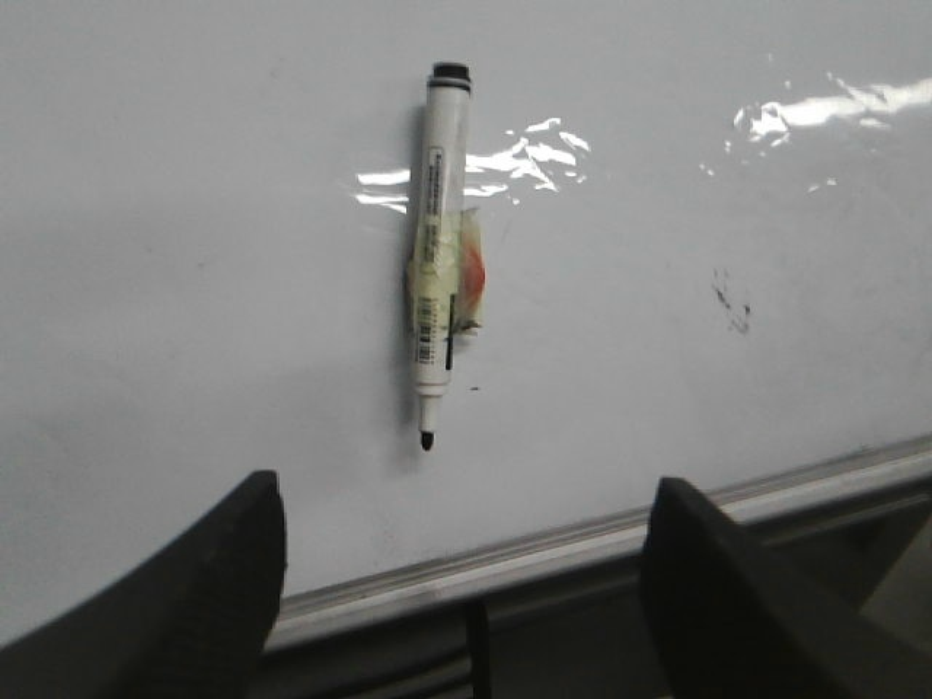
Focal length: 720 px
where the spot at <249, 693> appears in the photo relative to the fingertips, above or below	below
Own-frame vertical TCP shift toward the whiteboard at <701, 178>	up
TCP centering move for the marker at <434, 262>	9 millimeters to the left, then 4 millimeters up
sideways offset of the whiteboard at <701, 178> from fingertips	98 millimeters to the right
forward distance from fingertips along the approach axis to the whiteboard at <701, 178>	196 millimeters
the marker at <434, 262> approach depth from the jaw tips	141 millimeters
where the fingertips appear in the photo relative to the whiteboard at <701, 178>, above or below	below
